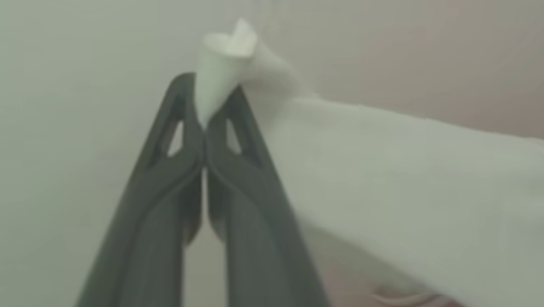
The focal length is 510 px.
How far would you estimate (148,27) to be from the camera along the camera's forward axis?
0.948 ft

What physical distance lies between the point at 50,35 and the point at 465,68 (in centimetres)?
25.6

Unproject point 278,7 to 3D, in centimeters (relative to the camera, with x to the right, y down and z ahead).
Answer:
(0.4, -8.5, 29.4)

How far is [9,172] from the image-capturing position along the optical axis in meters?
0.326

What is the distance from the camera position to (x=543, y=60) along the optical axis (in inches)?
13.22

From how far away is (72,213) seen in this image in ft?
1.144

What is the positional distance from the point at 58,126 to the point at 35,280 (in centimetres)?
12.8

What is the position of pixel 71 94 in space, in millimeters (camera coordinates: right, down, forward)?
(-123, -35, 304)

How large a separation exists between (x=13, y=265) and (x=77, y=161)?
100 millimetres

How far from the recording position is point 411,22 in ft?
1.019

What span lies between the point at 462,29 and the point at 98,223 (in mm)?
269

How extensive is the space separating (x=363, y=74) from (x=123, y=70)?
148 mm

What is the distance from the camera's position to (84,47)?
0.290 m

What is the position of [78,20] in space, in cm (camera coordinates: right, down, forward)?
(-11.2, -7.6, 28.1)

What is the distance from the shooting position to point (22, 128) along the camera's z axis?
31.2 centimetres

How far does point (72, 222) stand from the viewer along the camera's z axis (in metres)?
0.353

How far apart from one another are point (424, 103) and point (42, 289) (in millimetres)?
298

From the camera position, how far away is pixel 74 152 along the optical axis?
32.5 cm
